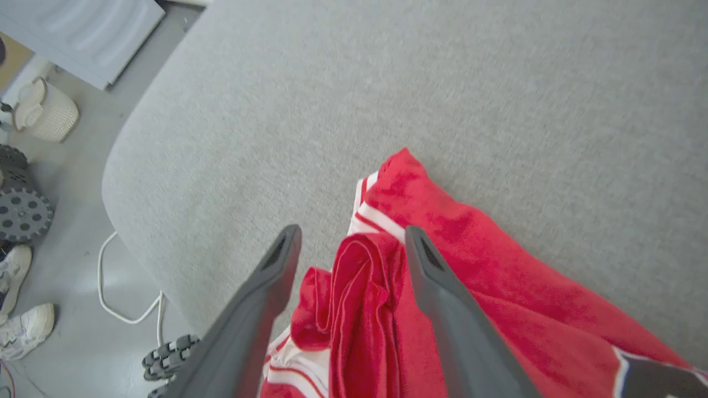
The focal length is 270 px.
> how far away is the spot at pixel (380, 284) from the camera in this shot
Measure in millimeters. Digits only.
149
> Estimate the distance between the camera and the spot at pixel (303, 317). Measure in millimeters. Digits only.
150
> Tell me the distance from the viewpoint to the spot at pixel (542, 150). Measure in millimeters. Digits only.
164
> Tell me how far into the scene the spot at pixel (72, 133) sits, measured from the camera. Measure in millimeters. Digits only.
1316
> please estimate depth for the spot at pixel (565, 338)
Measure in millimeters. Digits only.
121
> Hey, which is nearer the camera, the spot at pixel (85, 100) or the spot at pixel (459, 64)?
spot at pixel (459, 64)
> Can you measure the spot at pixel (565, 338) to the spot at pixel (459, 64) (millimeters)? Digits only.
185
